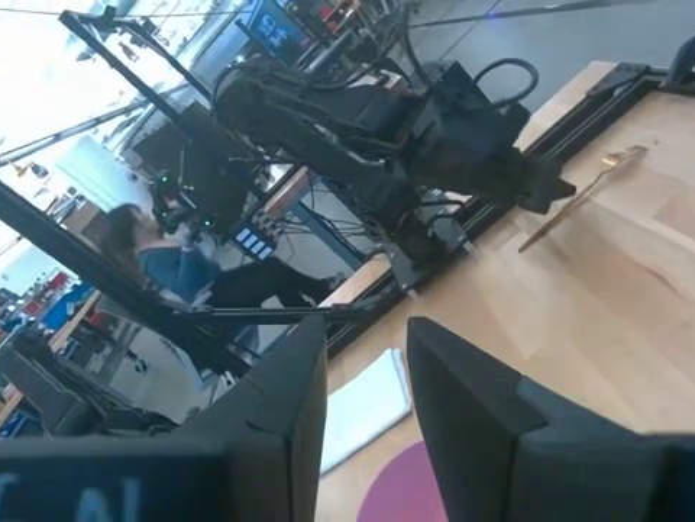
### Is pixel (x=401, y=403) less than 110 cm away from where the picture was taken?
yes

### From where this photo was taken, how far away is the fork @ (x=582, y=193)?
I'd estimate 58.8 cm.

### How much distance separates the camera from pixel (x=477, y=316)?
It's 58.0 cm away.

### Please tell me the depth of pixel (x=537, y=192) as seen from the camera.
It's about 48.8 cm away.

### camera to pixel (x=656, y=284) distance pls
Approximately 43.3 cm.

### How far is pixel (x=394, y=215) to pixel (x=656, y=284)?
Best guess: 33.7 cm.

